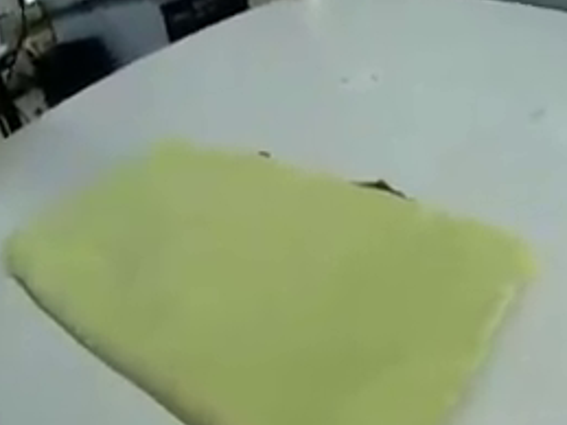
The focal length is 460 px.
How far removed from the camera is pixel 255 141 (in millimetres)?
465

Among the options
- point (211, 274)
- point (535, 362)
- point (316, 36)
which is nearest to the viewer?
point (535, 362)

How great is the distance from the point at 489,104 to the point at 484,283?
279 mm

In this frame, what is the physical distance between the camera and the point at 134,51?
94.20 inches

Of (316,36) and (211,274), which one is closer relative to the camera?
(211,274)

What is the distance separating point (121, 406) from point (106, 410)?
0.035 feet

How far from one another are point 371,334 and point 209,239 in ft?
0.488

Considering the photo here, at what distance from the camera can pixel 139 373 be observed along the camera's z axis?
0.257 m

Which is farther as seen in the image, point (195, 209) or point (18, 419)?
point (195, 209)

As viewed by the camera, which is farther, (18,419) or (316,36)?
(316,36)

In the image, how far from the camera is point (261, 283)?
0.980ft

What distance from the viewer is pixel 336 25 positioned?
0.794 metres

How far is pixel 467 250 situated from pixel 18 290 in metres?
0.354

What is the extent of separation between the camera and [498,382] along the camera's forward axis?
213mm

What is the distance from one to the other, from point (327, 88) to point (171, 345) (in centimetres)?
38.0

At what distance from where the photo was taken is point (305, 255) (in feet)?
1.018

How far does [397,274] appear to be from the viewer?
0.920 ft

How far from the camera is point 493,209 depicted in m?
0.323

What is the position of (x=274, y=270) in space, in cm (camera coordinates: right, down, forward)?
(-0.6, 3.8, 30.5)

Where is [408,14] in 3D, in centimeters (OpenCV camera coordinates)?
(23.2, -38.1, 80.3)

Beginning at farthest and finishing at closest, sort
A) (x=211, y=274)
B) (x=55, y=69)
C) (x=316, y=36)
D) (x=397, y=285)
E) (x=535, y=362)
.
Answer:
(x=55, y=69)
(x=316, y=36)
(x=211, y=274)
(x=397, y=285)
(x=535, y=362)

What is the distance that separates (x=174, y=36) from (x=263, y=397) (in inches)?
91.61

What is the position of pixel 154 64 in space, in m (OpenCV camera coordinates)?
(-0.232, -0.271, 0.787)
